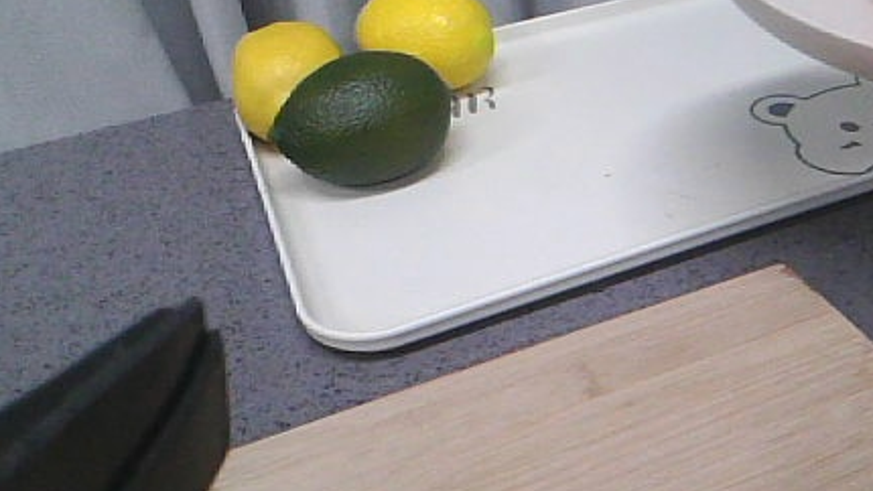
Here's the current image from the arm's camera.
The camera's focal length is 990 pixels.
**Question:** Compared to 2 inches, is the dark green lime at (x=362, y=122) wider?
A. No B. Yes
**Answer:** B.

